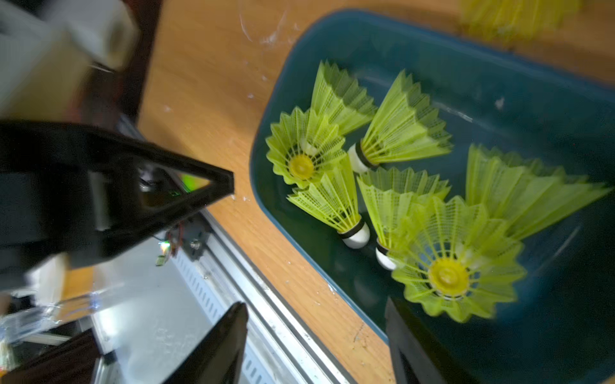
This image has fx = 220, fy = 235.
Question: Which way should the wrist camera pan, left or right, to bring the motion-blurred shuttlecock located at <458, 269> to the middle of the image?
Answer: right

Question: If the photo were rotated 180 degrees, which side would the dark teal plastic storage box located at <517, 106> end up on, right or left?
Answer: left

